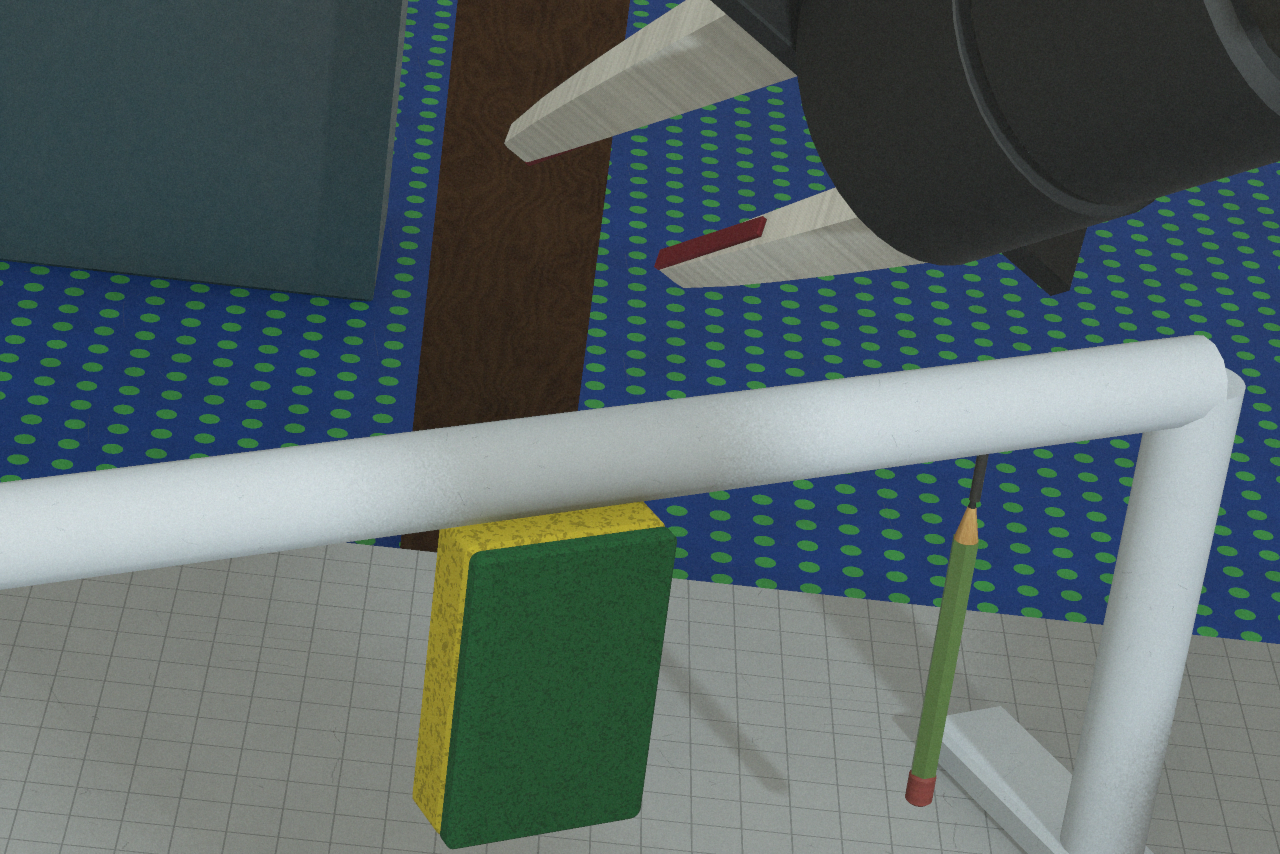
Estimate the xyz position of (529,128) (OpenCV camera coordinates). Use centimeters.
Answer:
(-2.3, -6.1, 76.1)

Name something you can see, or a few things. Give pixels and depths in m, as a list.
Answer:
- sponge (542, 672): 0.953 m

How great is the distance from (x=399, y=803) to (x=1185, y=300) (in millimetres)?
2777

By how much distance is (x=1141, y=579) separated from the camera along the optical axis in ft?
3.488

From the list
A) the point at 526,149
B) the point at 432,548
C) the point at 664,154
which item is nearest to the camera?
the point at 526,149

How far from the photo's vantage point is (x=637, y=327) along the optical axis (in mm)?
3590

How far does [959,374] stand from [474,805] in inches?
6.89

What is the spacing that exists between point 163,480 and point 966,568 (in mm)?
249

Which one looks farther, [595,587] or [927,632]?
[927,632]

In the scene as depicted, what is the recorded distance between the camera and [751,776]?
3.772 ft

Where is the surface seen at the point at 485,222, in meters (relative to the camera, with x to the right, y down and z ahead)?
(-0.123, -0.163, 2.970)

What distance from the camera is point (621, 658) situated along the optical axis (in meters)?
0.962

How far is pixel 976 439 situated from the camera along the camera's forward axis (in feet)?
3.281

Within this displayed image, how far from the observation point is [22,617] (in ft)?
3.876

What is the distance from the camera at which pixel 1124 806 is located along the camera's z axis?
1096 millimetres

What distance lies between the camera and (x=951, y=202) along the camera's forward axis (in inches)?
26.99

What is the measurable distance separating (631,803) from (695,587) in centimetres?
26.9

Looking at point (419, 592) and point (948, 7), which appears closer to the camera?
point (948, 7)
